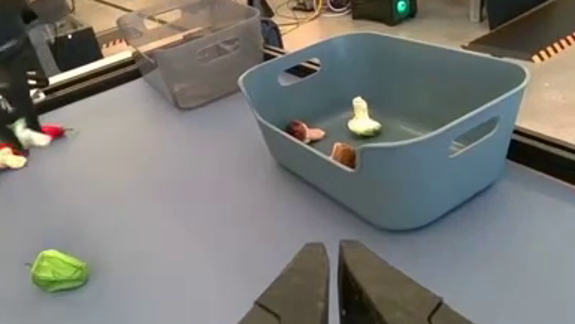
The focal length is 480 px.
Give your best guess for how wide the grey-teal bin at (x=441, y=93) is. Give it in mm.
~214 mm
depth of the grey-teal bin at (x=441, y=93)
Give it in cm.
~41.2 cm
